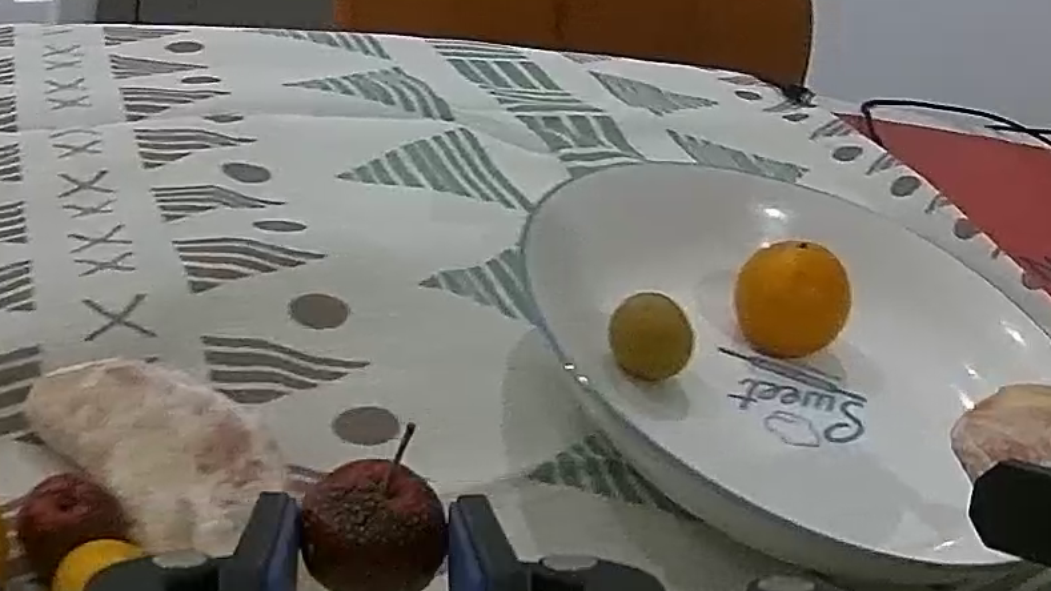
<question>Tell me the width of the greenish-yellow fruit at pixel 650,334 in the real world. Measure in inches. Round it. Just the number.</question>
<answer>1</answer>
<question>Guess how far the greenish-yellow fruit at pixel 650,334 is from the lens. Measure in inches. Round it. Just the number.</question>
<answer>11</answer>
<question>What distance separates the greenish-yellow fruit at pixel 650,334 from the dark red fruit at pixel 369,521? Measure in inches. Round it. Just the number.</question>
<answer>7</answer>
